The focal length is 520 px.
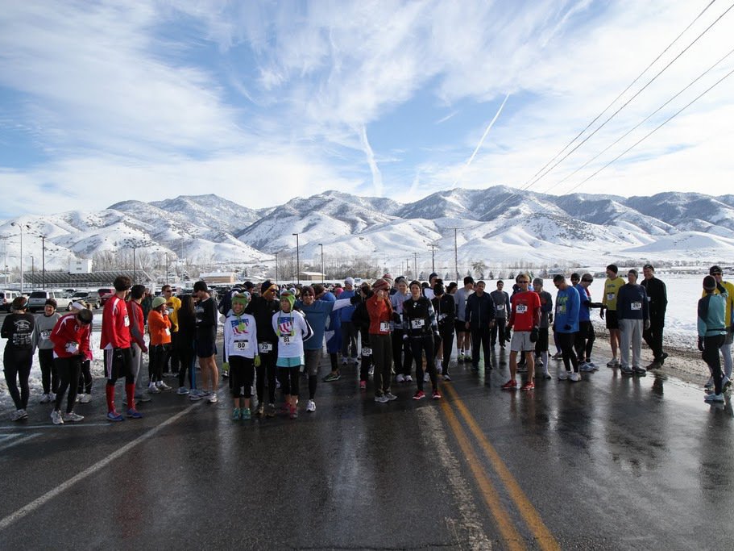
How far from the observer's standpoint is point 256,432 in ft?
22.8

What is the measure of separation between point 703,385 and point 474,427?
5289 mm

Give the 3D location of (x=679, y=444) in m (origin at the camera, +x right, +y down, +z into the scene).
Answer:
(3.65, 1.98, 5.92)

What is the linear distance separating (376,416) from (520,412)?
213 centimetres

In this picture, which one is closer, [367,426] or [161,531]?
[161,531]

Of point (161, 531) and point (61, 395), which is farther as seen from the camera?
point (61, 395)

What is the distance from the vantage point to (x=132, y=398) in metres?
8.14

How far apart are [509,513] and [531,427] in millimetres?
2764

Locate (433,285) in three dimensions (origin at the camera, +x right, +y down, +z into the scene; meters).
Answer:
(1.60, 0.23, 12.24)

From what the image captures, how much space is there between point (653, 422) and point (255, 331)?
5736 mm

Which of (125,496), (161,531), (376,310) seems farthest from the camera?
(376,310)

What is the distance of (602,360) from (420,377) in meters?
6.11

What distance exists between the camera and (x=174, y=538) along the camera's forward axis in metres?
4.05

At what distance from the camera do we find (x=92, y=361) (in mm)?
13581

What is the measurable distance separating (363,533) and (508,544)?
3.57 ft

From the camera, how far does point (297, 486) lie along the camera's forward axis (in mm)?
5007

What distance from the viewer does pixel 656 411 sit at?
294 inches

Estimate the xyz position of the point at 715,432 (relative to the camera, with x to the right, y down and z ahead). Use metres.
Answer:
(4.35, 1.97, 6.33)

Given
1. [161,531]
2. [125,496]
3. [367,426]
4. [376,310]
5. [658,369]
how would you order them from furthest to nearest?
[658,369]
[376,310]
[367,426]
[125,496]
[161,531]

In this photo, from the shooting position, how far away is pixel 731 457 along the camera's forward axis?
544cm

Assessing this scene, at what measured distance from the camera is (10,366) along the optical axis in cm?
807

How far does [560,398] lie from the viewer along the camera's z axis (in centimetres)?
840
